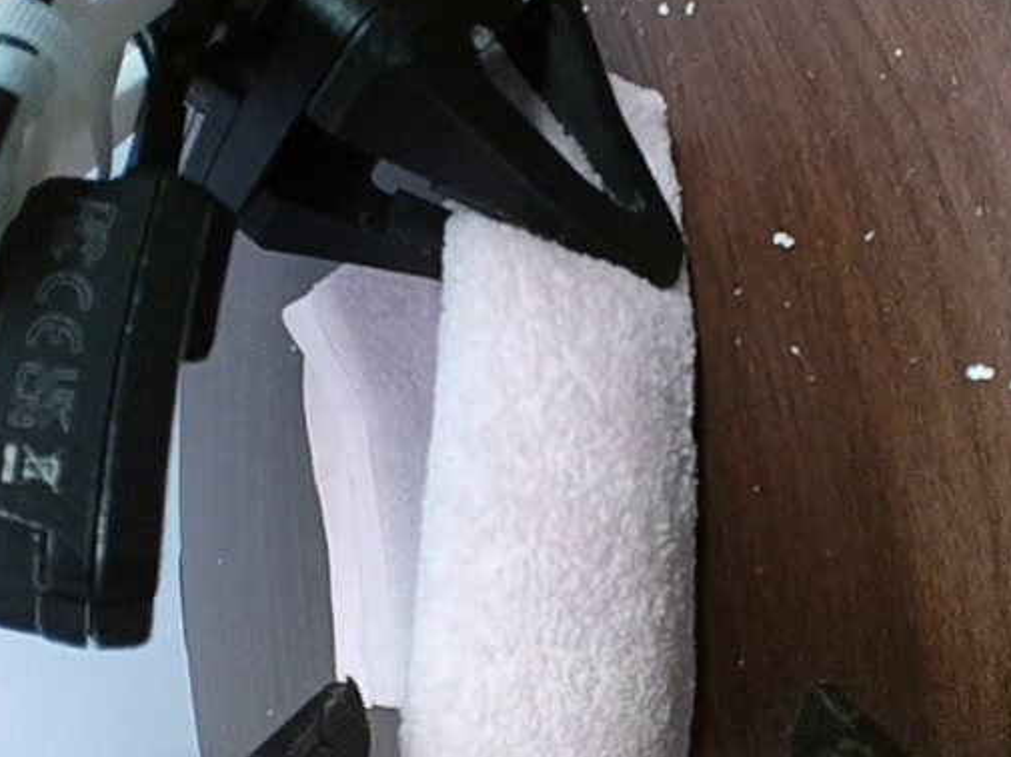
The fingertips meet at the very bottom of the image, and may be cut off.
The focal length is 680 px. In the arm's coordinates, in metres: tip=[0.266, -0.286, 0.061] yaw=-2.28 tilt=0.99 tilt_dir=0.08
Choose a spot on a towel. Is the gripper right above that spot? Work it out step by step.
Towel: pixel (535, 651)
Where the gripper would land: (579, 726)
Offset right in the image ~ -0.005 m
Offset up in the image ~ 0.012 m
Image right, in the arm's axes = (cos(yaw), sin(yaw)) = (cos(-2.28), sin(-2.28)) = (-0.651, -0.759)
Image up, in the arm's axes = (-sin(yaw), cos(yaw)) = (0.759, -0.651)
Move = offset right * image right + offset up * image up = -0.005 * (-0.651, -0.759) + 0.012 * (0.759, -0.651) = (0.012, -0.004) m
New position = tip + move = (0.266, -0.286) + (0.012, -0.004) = (0.278, -0.290) m
Length of the move = sqrt(0.012**2 + (-0.004)**2) = 0.013 m
Lined up (within 0.02 m)? 0.013 < 0.02, so yes
